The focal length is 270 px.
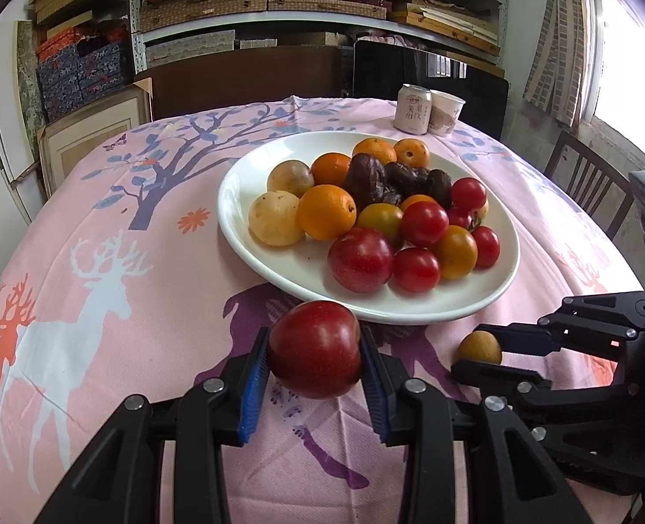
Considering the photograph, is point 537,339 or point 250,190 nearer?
point 537,339

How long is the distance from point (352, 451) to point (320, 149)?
0.28m

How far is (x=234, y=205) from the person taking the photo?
0.19 metres

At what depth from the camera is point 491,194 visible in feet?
0.75

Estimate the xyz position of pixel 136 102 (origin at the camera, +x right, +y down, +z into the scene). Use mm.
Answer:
(-751, -665, 763)

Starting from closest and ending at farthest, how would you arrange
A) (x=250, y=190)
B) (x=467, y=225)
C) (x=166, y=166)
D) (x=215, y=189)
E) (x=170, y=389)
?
1. (x=170, y=389)
2. (x=467, y=225)
3. (x=250, y=190)
4. (x=215, y=189)
5. (x=166, y=166)

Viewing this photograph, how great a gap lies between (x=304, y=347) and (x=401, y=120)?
1.560 feet

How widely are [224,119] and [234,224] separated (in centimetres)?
38.2

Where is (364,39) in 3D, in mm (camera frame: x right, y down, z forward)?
(204, -1030, 926)

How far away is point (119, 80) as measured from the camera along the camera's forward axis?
74.2 centimetres

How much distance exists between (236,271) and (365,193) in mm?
106

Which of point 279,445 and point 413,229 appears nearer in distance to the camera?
point 279,445

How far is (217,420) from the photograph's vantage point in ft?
0.21

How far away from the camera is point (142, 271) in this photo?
0.18m

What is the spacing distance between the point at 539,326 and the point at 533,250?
0.15 metres

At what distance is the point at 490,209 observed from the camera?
0.22 m

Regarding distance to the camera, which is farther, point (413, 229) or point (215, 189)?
point (215, 189)

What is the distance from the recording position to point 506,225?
0.20 m

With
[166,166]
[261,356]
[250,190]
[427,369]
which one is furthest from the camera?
[166,166]

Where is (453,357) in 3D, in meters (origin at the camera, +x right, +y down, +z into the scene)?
(0.083, 0.059, 0.148)

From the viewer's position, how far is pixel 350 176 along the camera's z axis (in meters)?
0.18

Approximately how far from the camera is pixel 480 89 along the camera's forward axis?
41.11 inches

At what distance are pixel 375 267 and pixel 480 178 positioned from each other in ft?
0.98
